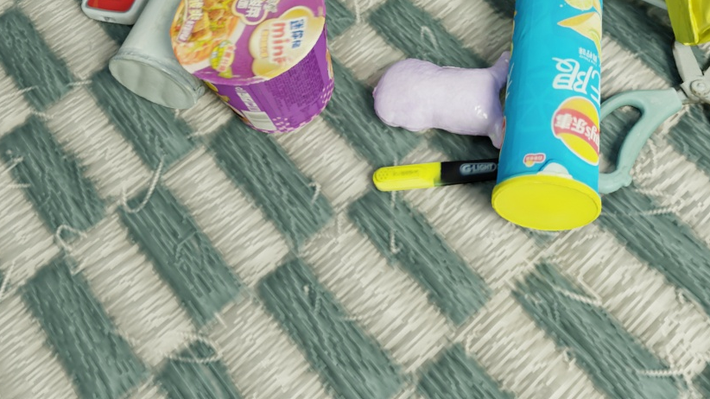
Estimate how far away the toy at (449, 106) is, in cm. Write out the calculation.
Edge pixels: (373, 102), (501, 102)
Actual size ≈ 9.7 cm
Size in pixels = 501 - 373 = 128 px
Focal length ≈ 790 px
Depth = focal length × actual size / size in pixels = 790 × 9.7 / 128 = 59.9 cm
